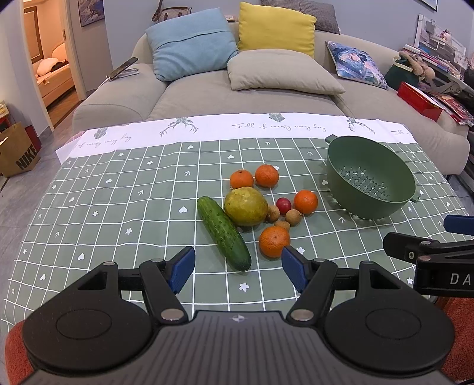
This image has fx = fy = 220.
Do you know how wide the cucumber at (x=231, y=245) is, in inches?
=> 1.5 inches
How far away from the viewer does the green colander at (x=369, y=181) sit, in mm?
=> 437 millimeters
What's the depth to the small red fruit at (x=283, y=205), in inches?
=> 14.5 inches
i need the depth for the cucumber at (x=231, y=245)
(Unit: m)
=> 0.301 meters
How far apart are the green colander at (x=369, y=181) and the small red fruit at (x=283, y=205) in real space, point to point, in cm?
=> 23.7 centimeters
